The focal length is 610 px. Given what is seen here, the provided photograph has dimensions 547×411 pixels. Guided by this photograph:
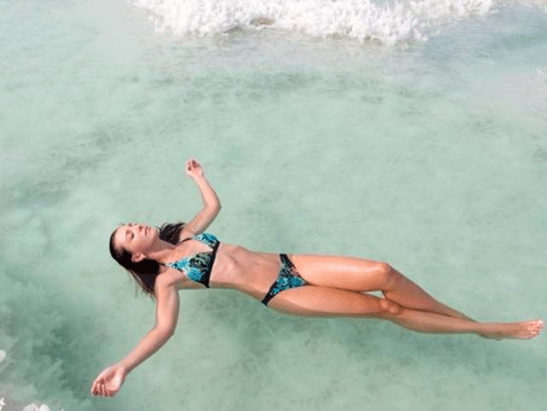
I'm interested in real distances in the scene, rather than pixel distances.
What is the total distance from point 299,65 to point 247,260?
4063 millimetres

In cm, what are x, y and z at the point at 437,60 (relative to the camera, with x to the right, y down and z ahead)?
(202, -180, 778)

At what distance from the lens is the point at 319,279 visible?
3.89m

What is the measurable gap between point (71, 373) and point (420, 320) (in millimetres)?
2194

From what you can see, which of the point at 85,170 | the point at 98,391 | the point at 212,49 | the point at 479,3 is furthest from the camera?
the point at 479,3

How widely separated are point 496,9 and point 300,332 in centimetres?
762

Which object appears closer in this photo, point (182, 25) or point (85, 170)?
point (85, 170)

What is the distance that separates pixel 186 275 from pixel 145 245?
32 centimetres

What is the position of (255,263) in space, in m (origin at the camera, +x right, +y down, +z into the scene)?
(-0.12, 0.37, 3.94)

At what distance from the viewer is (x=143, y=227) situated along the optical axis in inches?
148

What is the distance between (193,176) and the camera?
4.50 meters

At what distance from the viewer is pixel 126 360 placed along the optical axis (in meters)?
3.22

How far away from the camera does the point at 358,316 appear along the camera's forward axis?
3.88 metres

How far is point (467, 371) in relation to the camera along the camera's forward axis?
3.95m

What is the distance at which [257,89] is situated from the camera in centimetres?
680

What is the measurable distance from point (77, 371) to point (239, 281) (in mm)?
1166

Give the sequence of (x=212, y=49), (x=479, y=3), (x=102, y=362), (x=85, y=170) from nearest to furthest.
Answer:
(x=102, y=362) → (x=85, y=170) → (x=212, y=49) → (x=479, y=3)

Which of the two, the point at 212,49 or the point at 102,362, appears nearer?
the point at 102,362

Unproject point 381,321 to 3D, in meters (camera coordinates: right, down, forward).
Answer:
(0.73, 0.79, 4.22)

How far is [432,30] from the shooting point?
343 inches

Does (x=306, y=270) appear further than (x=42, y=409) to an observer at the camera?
Yes

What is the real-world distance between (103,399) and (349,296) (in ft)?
5.37

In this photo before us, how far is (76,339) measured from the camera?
12.9ft
